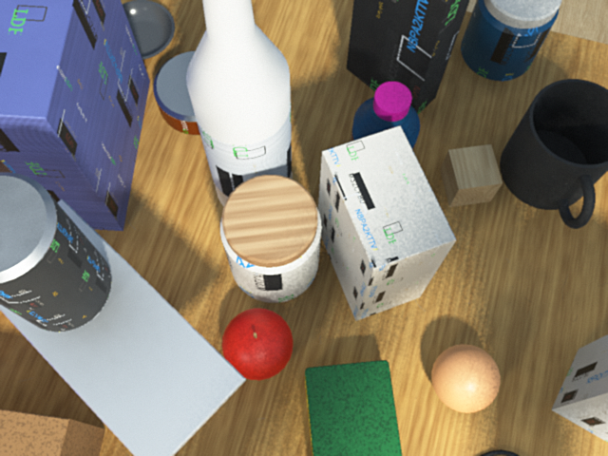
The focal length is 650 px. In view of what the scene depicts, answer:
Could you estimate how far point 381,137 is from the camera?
1.634 ft

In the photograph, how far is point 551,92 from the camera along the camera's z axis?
604 mm

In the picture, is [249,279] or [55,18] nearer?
[55,18]

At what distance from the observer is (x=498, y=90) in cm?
69.6

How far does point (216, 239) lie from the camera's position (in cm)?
63.2

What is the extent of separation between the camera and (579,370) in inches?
22.07

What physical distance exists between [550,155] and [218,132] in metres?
0.288

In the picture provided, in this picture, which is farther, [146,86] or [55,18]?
[146,86]

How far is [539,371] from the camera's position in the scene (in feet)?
1.928

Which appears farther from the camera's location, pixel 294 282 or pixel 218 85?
pixel 294 282

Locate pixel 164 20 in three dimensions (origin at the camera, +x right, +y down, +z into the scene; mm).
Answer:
(-152, -227, 715)

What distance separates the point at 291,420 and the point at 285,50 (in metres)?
0.388

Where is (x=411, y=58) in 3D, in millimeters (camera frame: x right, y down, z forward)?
(99, -156, 603)

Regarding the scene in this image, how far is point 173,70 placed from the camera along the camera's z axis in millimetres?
661

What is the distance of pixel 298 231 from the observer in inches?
20.27

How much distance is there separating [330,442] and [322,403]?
0.031 meters

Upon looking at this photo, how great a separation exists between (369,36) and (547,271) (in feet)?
0.924
